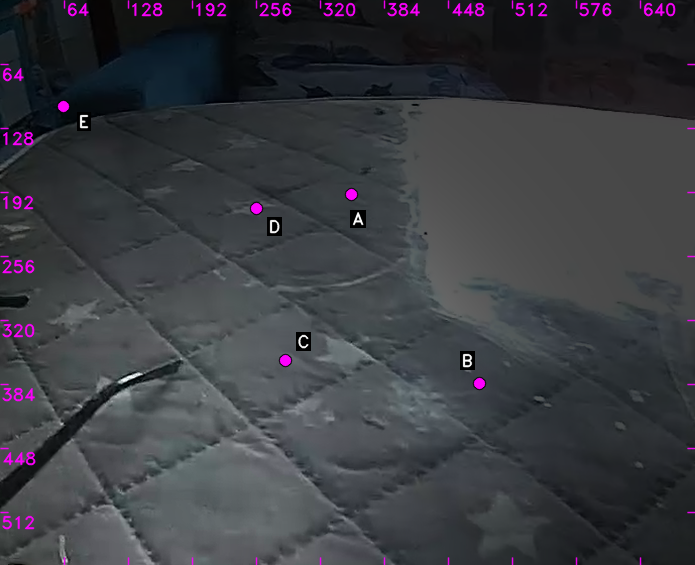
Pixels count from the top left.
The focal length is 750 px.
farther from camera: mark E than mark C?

yes

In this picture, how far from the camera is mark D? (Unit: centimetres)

40.2 centimeters from the camera.

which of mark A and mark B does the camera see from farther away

It would be mark A.

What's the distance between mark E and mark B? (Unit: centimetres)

Best guess: 123.9 centimeters.

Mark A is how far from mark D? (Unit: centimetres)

About 5.2 centimeters apart.

